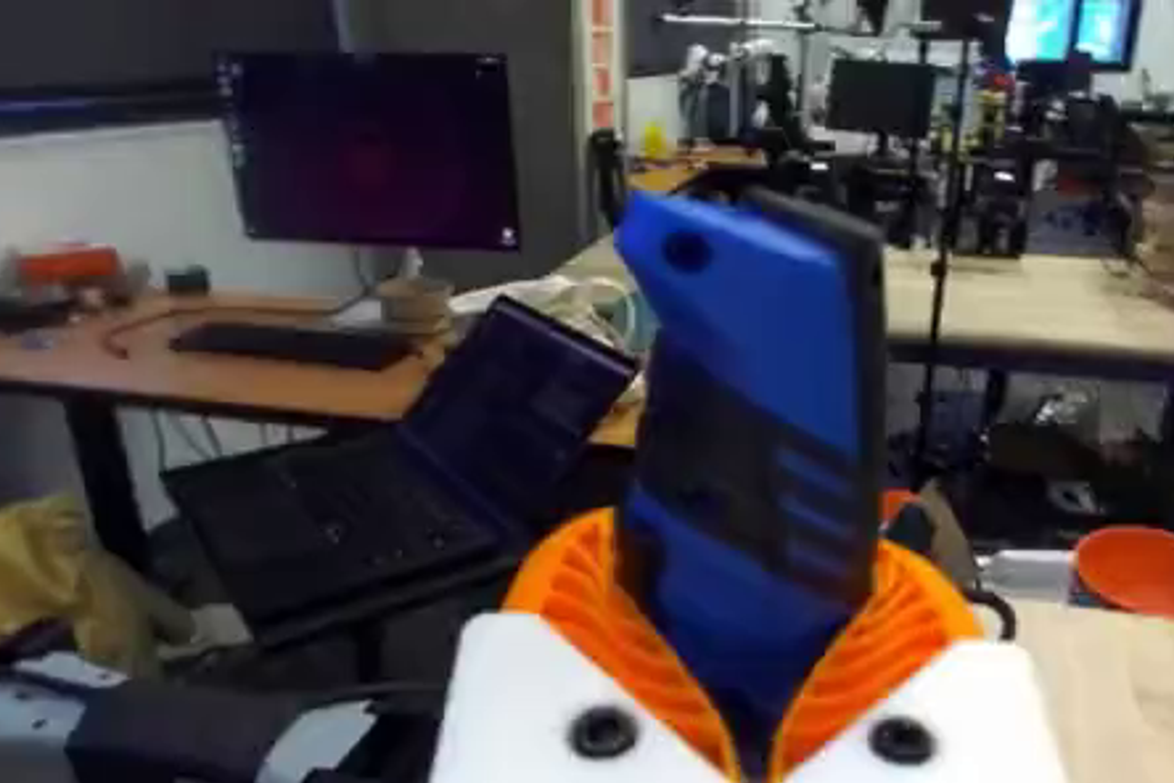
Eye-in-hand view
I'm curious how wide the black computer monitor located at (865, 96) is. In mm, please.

326 mm.

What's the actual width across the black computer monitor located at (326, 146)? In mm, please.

363 mm.

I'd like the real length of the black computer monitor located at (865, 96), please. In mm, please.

500 mm.

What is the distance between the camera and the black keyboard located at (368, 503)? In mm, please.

942 mm.

